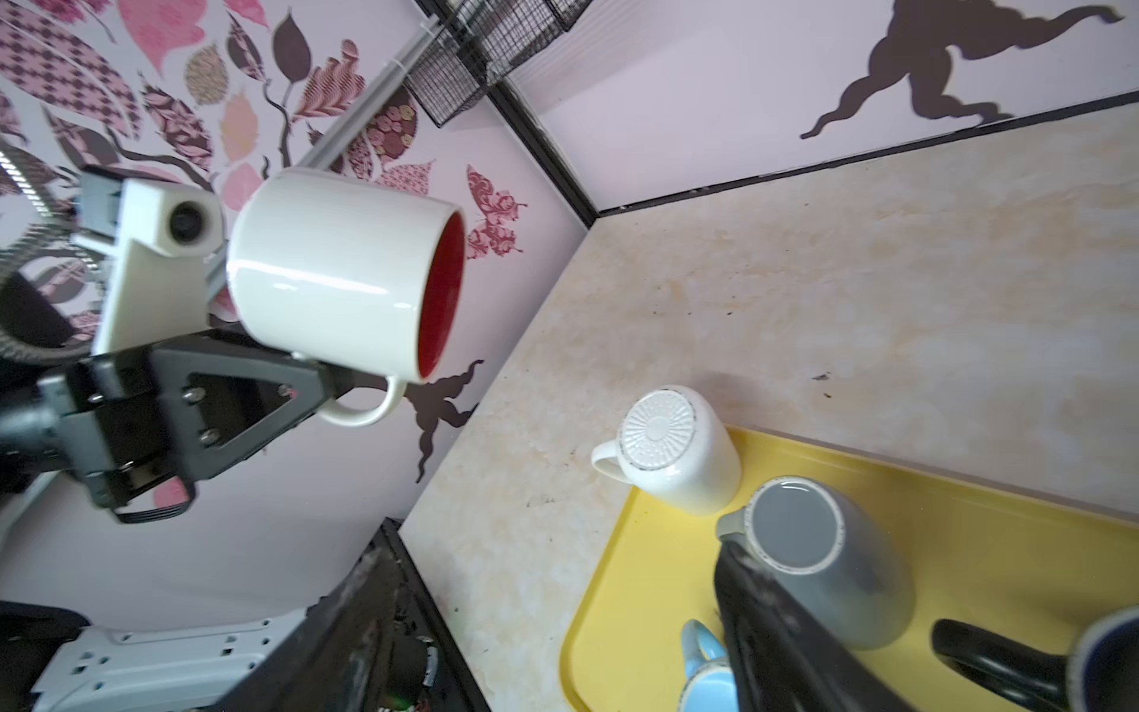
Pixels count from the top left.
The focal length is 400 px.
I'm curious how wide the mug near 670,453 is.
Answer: 11.2 cm.
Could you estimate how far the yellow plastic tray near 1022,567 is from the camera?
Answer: 23.4 cm.
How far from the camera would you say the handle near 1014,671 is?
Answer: 17.0 cm.
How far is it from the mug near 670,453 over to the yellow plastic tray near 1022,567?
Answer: 20.6 cm.
